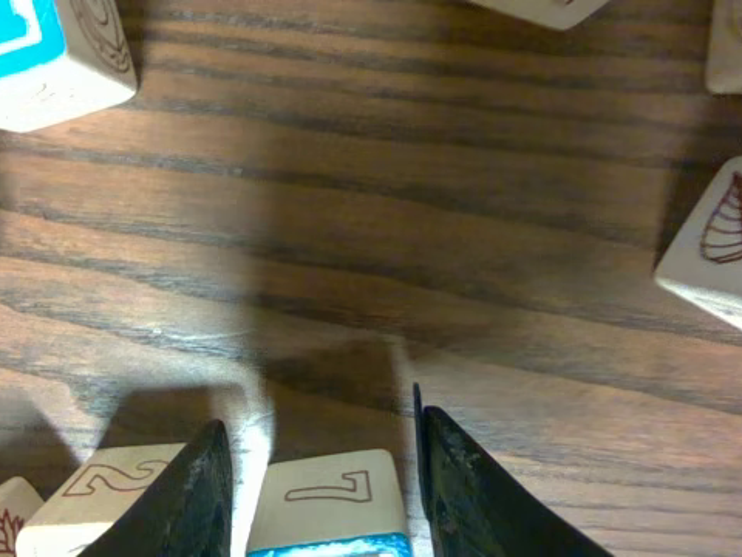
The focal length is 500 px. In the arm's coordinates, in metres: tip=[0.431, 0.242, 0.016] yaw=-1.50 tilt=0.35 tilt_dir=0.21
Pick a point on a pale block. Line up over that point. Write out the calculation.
Pale block: at (328, 512)
Going straight down, the gripper lands at: (316, 419)
Gap right in the image ~ 0.003 m
Gap up in the image ~ -0.011 m
Image right, in the arm's axes = (cos(yaw), sin(yaw)) = (cos(-1.50), sin(-1.50)) = (0.071, -0.997)
Image up, in the arm's axes = (-sin(yaw), cos(yaw)) = (0.997, 0.071)
Move = gap right * image right + gap up * image up = 0.003 * (0.071, -0.997) + (-0.011) * (0.997, 0.071) = (-0.011, -0.004) m
New position = tip + move = (0.431, 0.242) + (-0.011, -0.004) = (0.420, 0.238) m
Distance to move = sqrt((-0.011)**2 + (-0.004)**2) = 0.012 m
Lined up to begin with (within 0.02 m)? 0.012 < 0.02, so yes
